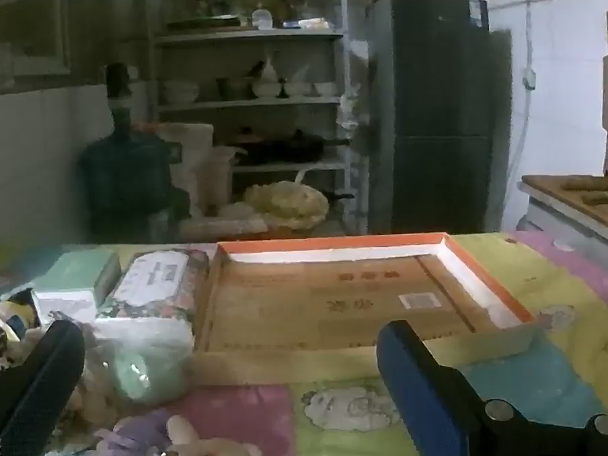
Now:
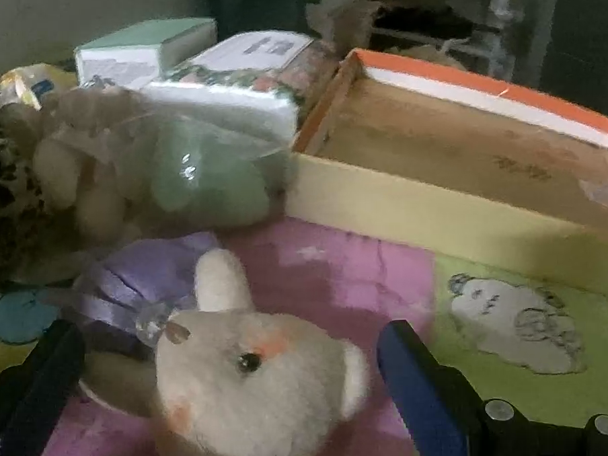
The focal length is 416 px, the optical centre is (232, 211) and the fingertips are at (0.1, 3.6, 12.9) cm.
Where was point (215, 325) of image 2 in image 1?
[186, 448]
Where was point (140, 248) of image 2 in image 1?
[132, 422]
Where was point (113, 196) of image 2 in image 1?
[100, 397]
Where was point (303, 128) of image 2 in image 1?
[196, 333]
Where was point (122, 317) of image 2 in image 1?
out of view
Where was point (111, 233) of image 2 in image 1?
[103, 417]
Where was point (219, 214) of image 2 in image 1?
[161, 395]
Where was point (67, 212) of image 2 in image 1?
[77, 411]
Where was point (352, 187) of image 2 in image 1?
[232, 362]
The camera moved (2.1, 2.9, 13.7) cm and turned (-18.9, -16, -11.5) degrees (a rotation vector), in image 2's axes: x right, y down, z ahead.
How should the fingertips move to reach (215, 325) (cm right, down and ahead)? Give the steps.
In image 1: (186, 448)
Lens distortion: too large to triangulate
Estimated depth ≈ 10.2 cm
Right of the camera = (x - centre x) · depth / focal length = (215 - 232) · 10.2 / 416 = -0.4 cm
Down from the camera = (y - centre y) · depth / focal length = (325 - 211) · 10.2 / 416 = 2.8 cm
From the fingertips = (right, down, depth) - fingertips = (-0.4, 2.8, 10.2) - (0.1, 3.6, 12.9) = (-0.5, -0.8, -2.7) cm
If I closed now, would that point be between the fingertips? maybe
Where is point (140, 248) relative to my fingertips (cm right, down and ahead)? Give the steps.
In image 1: (132, 422)
Lens distortion: too large to triangulate
Estimated depth ≈ 13.7 cm
Right of the camera = (x - centre x) · depth / focal length = (140 - 232) · 13.7 / 416 = -3.0 cm
Down from the camera = (y - centre y) · depth / focal length = (248 - 211) · 13.7 / 416 = 1.2 cm
From the fingertips = (right, down, depth) - fingertips = (-3.0, 1.2, 13.7) - (0.1, 3.6, 12.9) = (-3.1, -2.4, 0.8) cm
If I closed now, would that point be between the fingertips? no
